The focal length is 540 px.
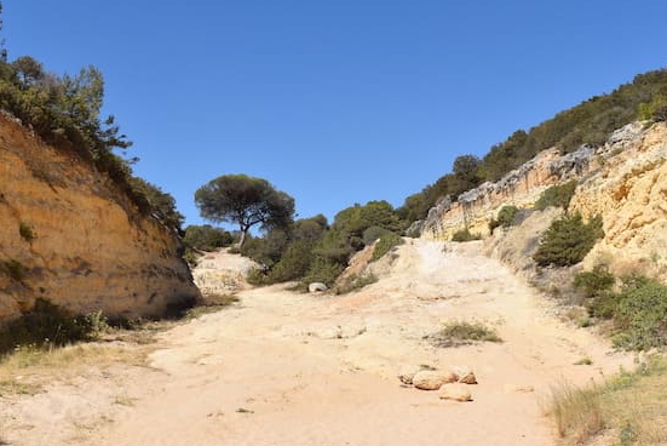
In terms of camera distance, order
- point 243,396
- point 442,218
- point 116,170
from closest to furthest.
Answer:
point 243,396
point 116,170
point 442,218

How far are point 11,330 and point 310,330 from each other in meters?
7.16

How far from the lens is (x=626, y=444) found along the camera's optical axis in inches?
207

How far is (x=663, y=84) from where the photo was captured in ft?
93.0

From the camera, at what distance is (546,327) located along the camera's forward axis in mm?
13473

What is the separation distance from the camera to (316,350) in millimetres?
12715

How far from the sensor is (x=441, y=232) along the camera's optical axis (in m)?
35.3

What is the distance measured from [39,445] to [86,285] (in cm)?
879

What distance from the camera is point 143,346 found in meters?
13.2

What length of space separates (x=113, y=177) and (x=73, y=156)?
2.20m

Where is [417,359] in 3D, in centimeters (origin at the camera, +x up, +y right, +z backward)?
(-295, 181, -1162)

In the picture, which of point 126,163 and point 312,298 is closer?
point 126,163

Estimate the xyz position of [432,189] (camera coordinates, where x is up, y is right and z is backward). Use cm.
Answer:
(294, 883, -4781)

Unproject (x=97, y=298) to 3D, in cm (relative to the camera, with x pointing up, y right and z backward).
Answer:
(-204, -633, -1456)

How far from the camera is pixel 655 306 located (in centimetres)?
1101

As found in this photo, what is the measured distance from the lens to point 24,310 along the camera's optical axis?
11.9 metres

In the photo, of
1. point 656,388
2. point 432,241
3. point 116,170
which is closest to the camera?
point 656,388

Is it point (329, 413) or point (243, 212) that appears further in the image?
point (243, 212)

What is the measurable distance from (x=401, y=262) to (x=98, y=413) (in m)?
18.3

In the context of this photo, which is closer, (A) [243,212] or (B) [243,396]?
(B) [243,396]

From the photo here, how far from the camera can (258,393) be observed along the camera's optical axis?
30.5ft

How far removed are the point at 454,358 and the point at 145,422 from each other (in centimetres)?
665

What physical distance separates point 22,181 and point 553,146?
28617 mm
